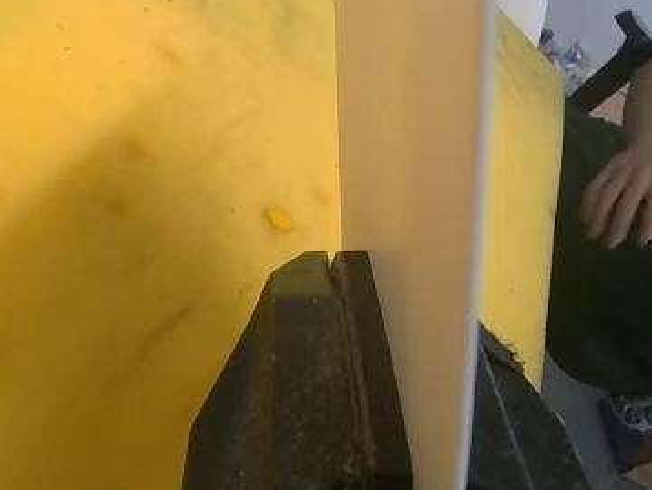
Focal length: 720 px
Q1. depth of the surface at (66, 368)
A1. 0.101 m

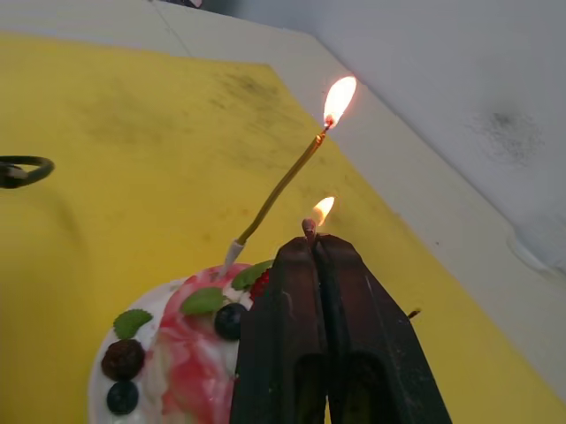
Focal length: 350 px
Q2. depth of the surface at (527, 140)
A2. 0.539 m

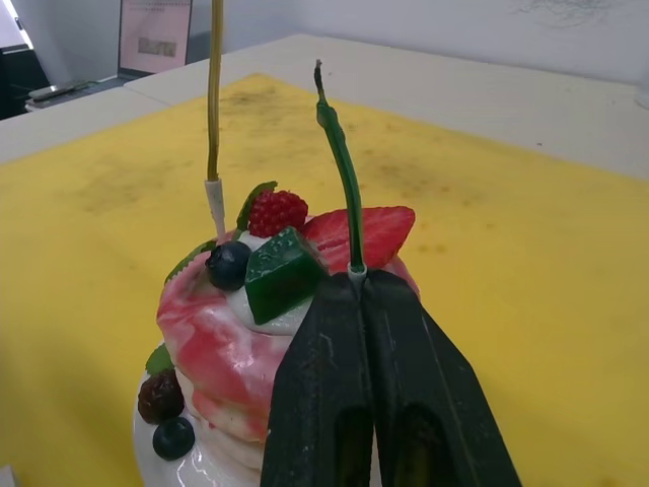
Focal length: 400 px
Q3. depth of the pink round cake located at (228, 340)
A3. 0.108 m

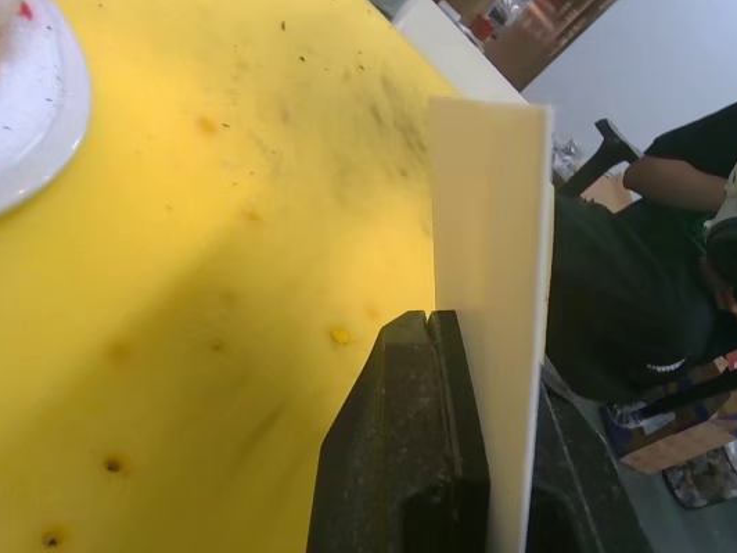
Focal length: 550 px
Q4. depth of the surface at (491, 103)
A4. 0.063 m

